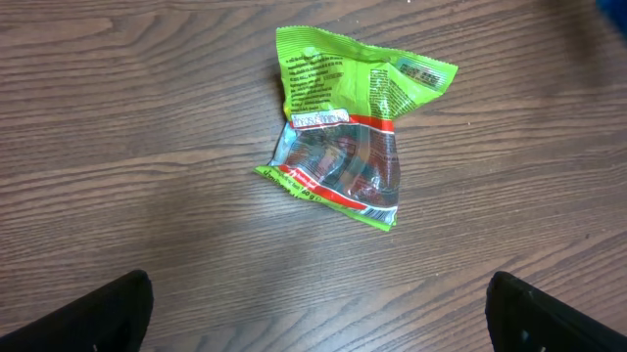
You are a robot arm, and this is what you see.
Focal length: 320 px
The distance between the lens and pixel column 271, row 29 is 29.4 cm.
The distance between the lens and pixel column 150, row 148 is 27.2 cm.
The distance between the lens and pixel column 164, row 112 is 27.5 cm.
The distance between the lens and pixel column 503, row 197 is 33.2 cm.
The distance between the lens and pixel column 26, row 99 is 25.6 cm.
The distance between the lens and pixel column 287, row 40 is 23.8 cm.
